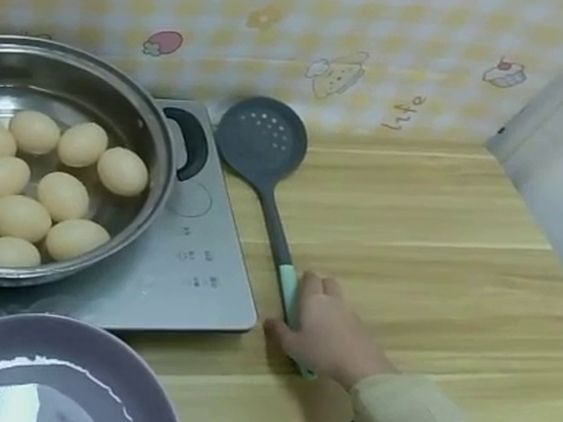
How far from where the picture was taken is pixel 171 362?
1.986 ft

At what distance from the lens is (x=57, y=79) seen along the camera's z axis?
1.890 feet

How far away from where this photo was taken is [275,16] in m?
0.64

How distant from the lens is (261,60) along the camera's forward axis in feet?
2.29

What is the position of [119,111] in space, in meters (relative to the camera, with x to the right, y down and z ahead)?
(-0.148, -0.102, 0.599)

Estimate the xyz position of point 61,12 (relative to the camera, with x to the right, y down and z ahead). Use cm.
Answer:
(-19.7, -20.3, 55.5)

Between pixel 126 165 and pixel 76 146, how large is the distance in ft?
0.16

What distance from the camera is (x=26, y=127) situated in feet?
1.75

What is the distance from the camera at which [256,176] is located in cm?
71.3

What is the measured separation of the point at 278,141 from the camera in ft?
2.41

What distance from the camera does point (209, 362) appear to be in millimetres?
609

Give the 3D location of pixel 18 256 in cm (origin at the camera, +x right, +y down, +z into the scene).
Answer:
(-19.5, 4.3, 47.4)

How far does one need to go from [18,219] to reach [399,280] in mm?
378

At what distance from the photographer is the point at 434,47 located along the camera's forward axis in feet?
2.41
